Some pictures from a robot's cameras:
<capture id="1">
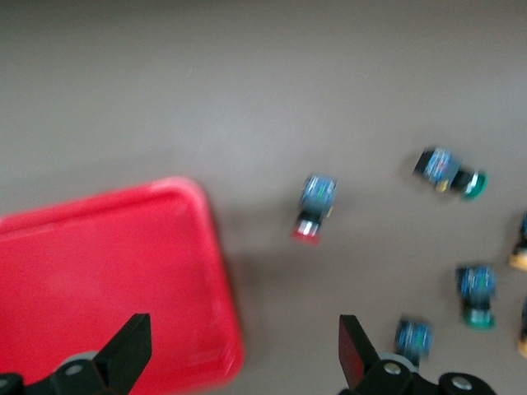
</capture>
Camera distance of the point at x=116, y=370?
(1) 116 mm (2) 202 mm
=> (1)
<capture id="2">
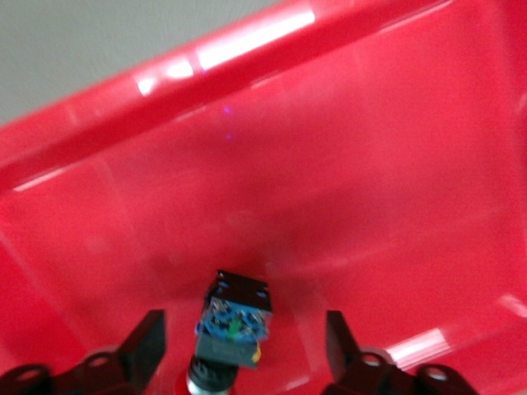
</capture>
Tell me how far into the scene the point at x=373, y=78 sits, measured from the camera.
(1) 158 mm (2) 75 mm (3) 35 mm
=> (1)
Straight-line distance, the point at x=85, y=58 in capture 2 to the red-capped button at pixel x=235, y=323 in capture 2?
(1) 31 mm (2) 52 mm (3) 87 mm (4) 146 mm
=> (4)
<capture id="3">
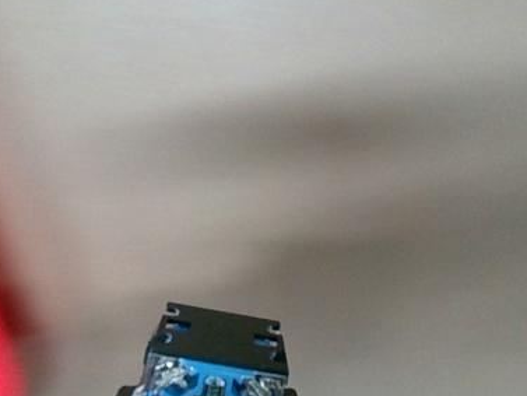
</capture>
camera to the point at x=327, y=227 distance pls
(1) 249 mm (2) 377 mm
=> (1)
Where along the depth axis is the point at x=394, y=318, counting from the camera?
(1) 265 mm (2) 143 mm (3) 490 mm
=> (1)
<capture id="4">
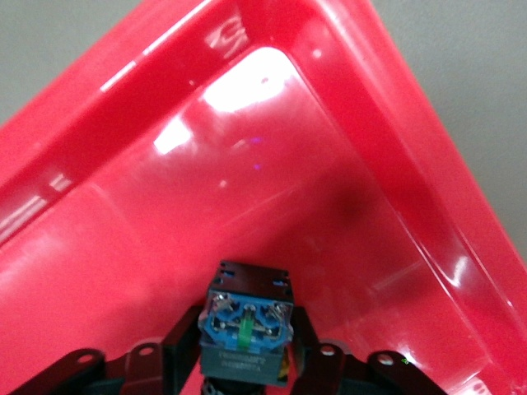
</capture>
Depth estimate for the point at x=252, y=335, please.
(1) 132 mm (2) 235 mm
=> (1)
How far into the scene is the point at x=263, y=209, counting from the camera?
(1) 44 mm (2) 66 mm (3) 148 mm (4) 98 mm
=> (3)
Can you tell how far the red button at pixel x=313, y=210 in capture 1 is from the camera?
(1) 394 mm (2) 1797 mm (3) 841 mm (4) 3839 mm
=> (1)
